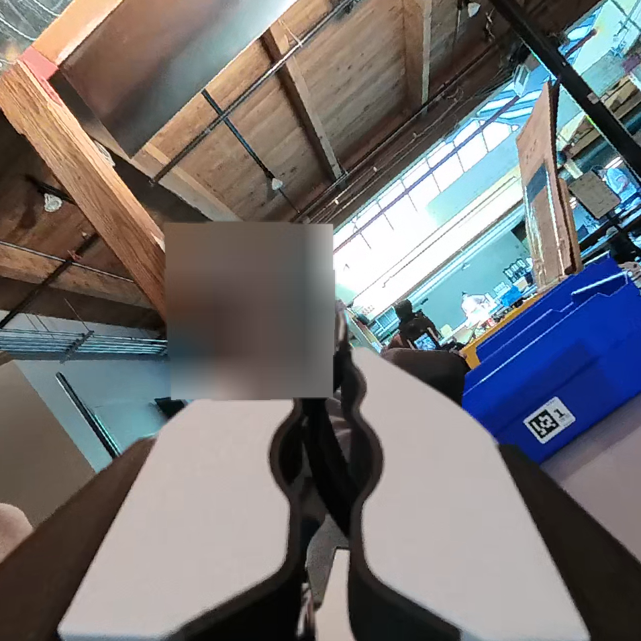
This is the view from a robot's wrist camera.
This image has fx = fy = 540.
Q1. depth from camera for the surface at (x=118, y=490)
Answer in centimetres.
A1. 8.2 cm

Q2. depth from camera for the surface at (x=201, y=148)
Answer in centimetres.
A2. 471.9 cm

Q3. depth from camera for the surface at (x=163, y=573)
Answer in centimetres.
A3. 6.8 cm

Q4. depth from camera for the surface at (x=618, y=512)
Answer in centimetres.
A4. 33.4 cm

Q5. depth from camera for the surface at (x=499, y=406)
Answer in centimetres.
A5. 52.6 cm

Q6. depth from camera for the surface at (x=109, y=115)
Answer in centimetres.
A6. 248.9 cm

